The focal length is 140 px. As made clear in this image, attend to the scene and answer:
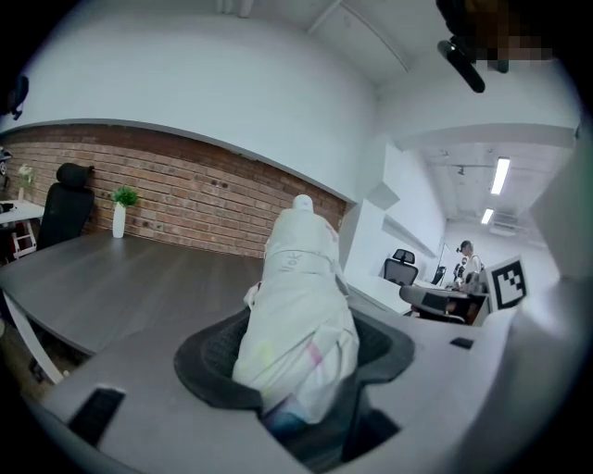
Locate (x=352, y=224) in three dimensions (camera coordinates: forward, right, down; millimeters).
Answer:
(1247, 529, -113)

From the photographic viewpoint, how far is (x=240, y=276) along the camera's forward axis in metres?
0.653

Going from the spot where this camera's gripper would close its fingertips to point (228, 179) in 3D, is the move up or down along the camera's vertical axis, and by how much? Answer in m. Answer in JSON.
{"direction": "up", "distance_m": 0.435}

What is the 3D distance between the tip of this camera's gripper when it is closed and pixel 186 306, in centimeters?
42.6

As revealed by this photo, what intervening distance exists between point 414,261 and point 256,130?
2.548 meters

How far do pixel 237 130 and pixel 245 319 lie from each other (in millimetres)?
962

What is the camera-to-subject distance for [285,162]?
2.805 ft

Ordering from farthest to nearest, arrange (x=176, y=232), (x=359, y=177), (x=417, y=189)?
1. (x=417, y=189)
2. (x=359, y=177)
3. (x=176, y=232)

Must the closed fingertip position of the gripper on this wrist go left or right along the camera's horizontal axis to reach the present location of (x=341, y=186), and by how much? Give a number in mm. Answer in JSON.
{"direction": "right", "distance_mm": 377}

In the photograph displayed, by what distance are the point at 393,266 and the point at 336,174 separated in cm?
175.7

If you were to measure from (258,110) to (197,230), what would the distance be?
2.844ft

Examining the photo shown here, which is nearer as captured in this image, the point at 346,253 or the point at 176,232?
the point at 176,232

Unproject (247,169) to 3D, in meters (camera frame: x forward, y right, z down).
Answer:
(0.880, -0.330, -0.460)

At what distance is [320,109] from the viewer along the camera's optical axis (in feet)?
2.903

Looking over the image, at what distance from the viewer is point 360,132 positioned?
1.124 metres

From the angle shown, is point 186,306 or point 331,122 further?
point 331,122

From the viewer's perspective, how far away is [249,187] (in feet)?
2.986

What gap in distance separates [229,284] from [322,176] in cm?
94.8

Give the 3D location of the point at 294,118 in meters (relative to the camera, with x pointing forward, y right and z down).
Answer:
(0.812, -0.012, -0.840)

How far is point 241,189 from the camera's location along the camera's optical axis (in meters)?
0.887

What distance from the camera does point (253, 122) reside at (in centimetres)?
70.5

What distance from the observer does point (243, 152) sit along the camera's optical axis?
766 mm

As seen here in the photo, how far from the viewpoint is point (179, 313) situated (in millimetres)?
290

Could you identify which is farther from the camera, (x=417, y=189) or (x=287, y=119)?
(x=417, y=189)

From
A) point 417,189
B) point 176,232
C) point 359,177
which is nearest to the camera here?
point 176,232

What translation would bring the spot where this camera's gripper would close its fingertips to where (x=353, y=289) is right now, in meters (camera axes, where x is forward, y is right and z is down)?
(0.806, 0.401, 0.322)

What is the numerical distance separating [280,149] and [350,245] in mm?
970
